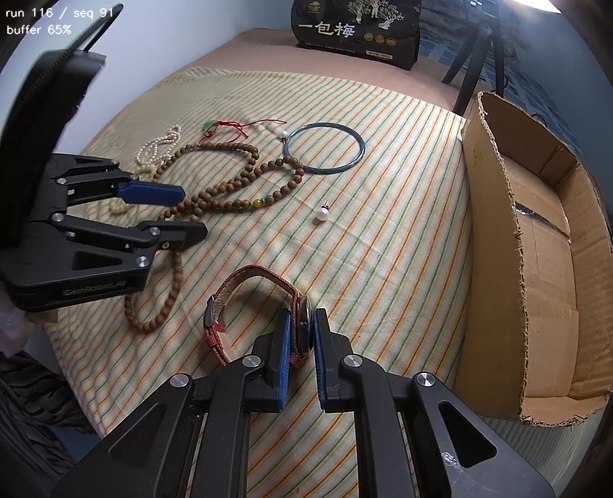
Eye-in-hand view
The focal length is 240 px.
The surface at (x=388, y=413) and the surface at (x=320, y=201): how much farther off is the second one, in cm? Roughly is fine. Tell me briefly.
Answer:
It's 11 centimeters farther away.
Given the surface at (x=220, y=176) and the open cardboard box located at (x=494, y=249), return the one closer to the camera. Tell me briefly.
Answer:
The open cardboard box located at (x=494, y=249) sits closer.
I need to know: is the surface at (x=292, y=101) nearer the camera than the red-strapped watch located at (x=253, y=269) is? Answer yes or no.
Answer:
no
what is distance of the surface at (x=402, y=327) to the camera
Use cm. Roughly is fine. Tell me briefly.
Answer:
Roughly 12 centimeters from the viewpoint.
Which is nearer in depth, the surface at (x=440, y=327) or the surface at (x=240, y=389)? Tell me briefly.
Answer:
Going with the surface at (x=240, y=389).
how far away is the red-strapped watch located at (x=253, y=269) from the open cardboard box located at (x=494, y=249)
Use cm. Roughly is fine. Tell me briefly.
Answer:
It comes to 14 centimeters.
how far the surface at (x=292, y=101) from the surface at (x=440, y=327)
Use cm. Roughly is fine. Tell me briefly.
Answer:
About 26 centimeters apart.
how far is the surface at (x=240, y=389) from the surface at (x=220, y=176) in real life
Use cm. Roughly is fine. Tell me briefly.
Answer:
It's about 17 centimeters.
